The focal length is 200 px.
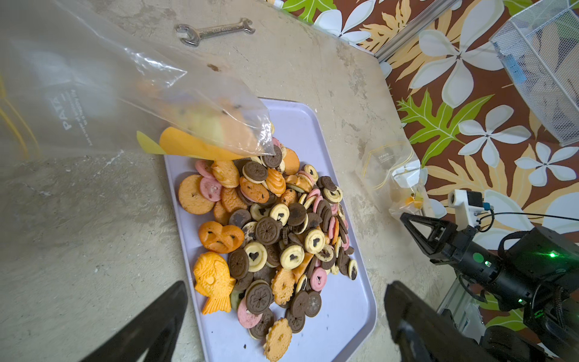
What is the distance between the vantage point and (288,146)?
343 millimetres

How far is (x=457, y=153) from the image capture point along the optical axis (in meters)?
0.621

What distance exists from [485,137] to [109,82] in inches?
31.68

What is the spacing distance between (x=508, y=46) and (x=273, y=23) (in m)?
0.515

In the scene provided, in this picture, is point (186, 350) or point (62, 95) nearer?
point (62, 95)

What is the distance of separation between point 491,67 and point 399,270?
57.1cm

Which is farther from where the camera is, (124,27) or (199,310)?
(124,27)

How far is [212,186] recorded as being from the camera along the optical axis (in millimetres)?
236

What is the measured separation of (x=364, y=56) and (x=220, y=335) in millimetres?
753

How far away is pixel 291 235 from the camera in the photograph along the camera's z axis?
24.8 cm

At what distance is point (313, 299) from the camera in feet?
0.923

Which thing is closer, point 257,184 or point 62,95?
point 62,95

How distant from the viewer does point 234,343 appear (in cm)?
21.9

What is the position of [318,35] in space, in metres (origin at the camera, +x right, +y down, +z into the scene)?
(0.079, -0.343, 0.518)

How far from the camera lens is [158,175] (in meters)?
0.221

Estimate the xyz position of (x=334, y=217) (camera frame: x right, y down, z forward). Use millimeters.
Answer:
(72, 56, 316)

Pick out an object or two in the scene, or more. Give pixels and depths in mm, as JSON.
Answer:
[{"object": "lavender tray", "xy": [345, 313], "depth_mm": 317}, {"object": "cookies", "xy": [273, 235], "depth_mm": 237}, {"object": "wrench", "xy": [214, 31], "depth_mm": 321}]

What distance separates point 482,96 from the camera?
56.5 cm
